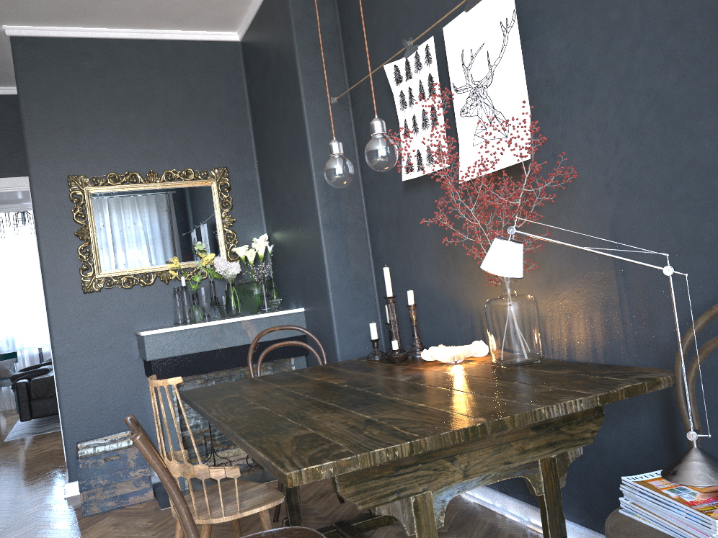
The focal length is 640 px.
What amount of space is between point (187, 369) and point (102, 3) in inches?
90.8

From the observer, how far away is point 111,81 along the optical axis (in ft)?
14.1

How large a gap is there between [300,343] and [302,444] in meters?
1.73

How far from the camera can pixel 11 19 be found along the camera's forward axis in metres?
3.98

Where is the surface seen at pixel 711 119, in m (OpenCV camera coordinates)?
(0.93, -0.39, 1.70)

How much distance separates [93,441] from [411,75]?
2.84 metres

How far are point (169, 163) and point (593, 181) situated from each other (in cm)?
314

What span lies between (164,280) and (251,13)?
6.20 feet

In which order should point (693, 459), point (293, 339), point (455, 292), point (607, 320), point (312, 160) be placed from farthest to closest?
point (293, 339) → point (312, 160) → point (455, 292) → point (607, 320) → point (693, 459)

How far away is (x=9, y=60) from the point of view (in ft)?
15.0

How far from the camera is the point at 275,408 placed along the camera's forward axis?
1.98 metres

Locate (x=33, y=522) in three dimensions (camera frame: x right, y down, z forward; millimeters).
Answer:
(-1822, 1421, 3557)

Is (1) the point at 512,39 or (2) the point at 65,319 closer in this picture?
(1) the point at 512,39

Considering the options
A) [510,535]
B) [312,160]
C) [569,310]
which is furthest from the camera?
[312,160]

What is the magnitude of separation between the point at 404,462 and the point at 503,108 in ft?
4.54

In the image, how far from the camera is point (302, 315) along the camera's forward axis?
13.4 ft

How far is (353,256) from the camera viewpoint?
146 inches

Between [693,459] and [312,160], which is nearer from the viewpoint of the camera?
[693,459]

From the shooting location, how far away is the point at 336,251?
144 inches

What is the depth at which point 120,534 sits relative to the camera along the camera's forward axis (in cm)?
316

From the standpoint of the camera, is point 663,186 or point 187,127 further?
point 187,127

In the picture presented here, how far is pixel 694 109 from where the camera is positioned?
174 cm

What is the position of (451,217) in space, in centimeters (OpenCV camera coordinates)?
(42, -24, 292)
